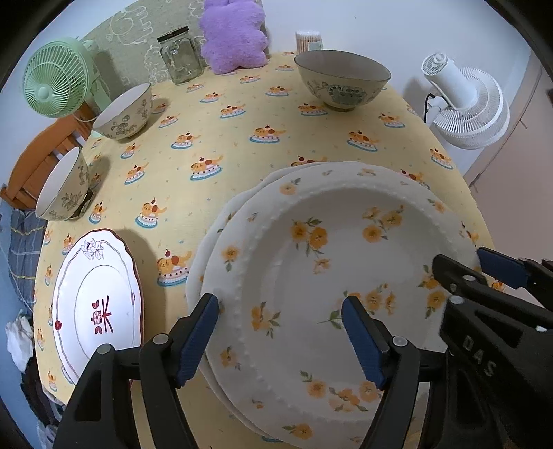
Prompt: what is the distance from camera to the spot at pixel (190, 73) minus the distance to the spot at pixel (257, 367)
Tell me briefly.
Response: Something like 22.7 centimeters.

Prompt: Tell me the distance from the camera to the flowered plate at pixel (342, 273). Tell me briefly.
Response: 15.2 centimeters or so.

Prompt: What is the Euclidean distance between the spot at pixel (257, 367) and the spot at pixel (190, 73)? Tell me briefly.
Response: They're about 53.6 centimeters apart.

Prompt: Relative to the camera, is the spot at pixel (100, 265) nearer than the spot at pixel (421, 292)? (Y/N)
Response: N

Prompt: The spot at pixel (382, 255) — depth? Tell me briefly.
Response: 15.1 centimeters.

